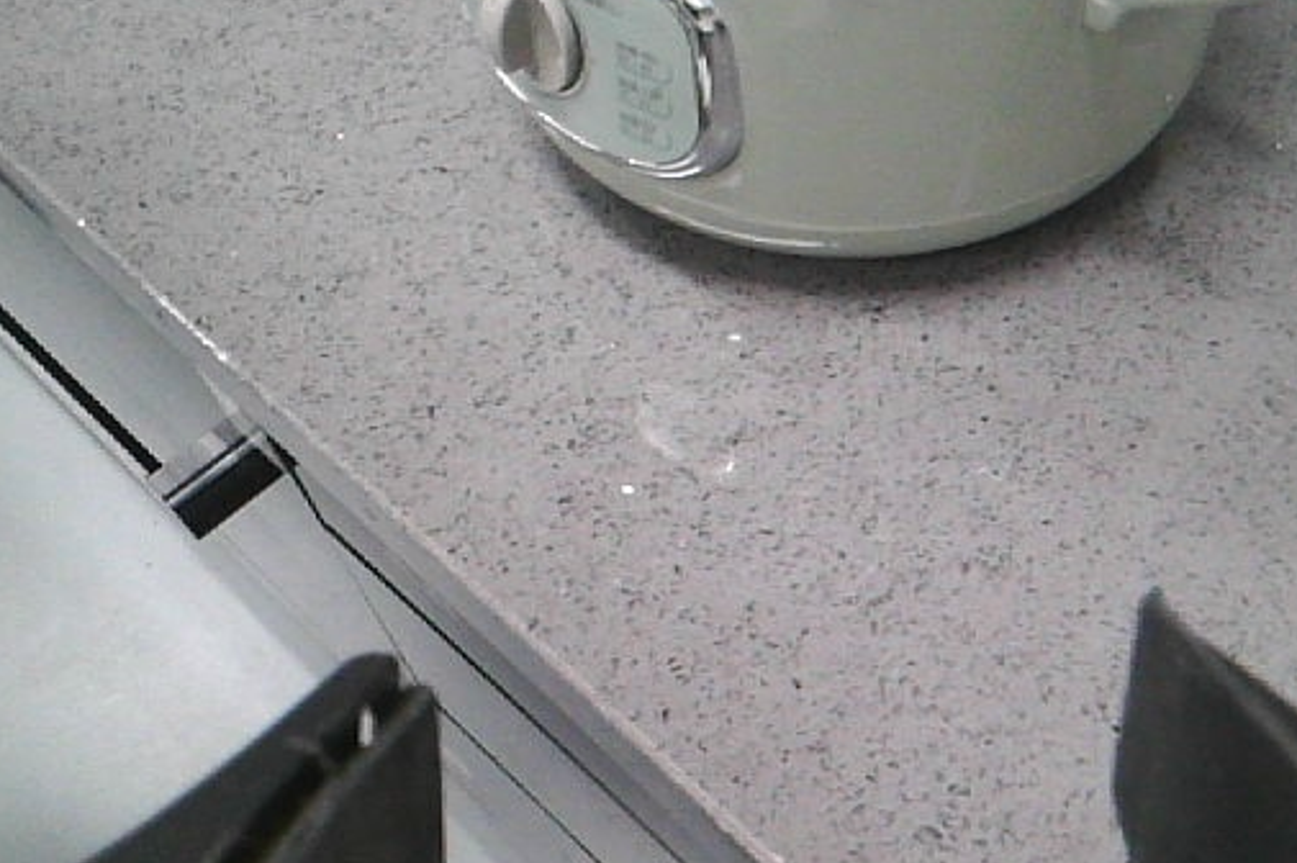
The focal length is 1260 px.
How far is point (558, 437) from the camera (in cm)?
37.5
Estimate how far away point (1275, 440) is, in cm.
37.1
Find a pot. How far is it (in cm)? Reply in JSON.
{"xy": [797, 60], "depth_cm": 32.3}
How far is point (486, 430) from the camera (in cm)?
37.6
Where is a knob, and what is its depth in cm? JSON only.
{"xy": [530, 32], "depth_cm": 34.8}
